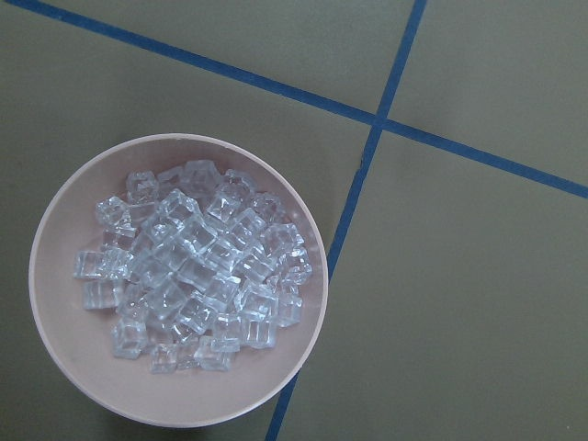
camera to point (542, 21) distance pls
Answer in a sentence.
The camera sees point (542, 21) at a depth of 14.6 inches.

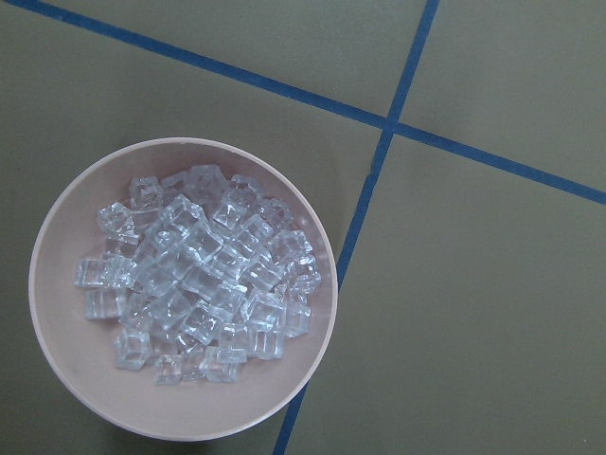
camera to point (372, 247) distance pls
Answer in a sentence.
The camera sees point (372, 247) at a depth of 15.1 inches.

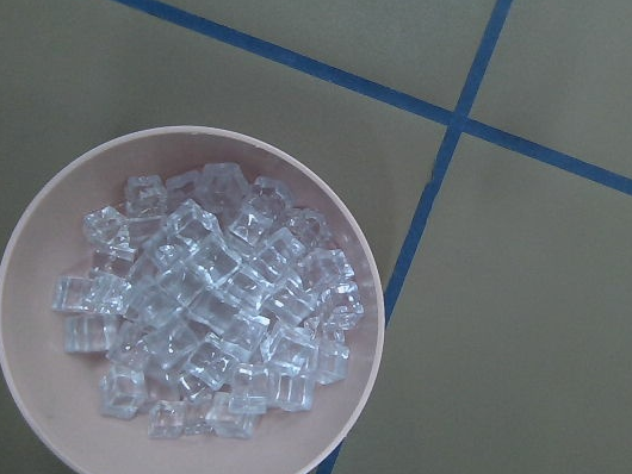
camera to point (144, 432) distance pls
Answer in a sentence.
The camera sees point (144, 432) at a depth of 13.4 inches.

